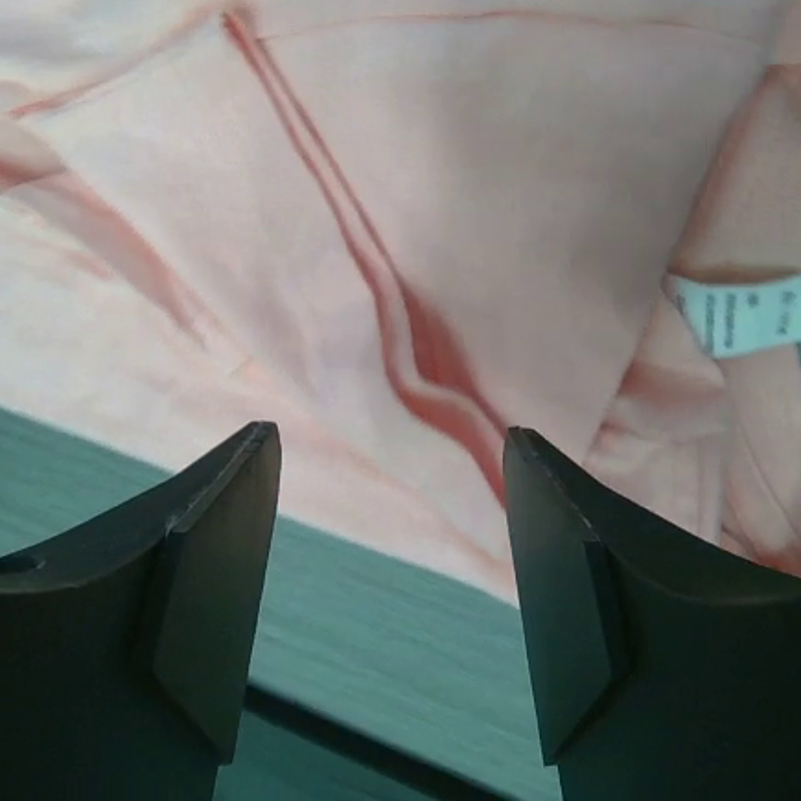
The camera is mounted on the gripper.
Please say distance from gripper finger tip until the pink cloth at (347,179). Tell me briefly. About 9.1 cm straight-line.
